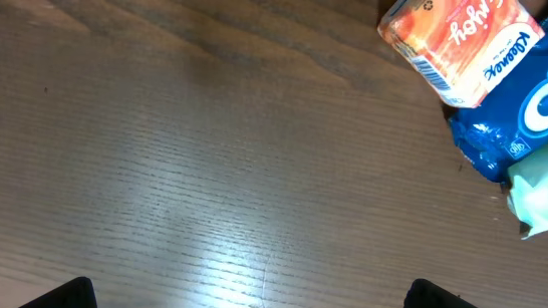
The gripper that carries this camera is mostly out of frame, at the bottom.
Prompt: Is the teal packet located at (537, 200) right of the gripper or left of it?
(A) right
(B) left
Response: (A) right

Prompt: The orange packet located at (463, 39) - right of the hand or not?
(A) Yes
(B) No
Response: (A) Yes

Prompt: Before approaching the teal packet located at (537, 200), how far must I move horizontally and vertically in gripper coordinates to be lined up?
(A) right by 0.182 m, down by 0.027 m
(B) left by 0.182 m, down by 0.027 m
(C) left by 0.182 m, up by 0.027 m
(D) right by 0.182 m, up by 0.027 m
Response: (A) right by 0.182 m, down by 0.027 m

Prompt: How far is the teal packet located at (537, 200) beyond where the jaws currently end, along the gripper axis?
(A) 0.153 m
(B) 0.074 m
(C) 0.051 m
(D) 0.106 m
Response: (D) 0.106 m

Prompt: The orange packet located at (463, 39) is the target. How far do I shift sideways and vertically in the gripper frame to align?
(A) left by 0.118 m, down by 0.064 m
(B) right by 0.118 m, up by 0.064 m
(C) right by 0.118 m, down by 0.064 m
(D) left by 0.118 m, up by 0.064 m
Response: (B) right by 0.118 m, up by 0.064 m

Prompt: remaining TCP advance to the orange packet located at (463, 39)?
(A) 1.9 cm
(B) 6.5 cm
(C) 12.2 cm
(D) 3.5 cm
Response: (C) 12.2 cm

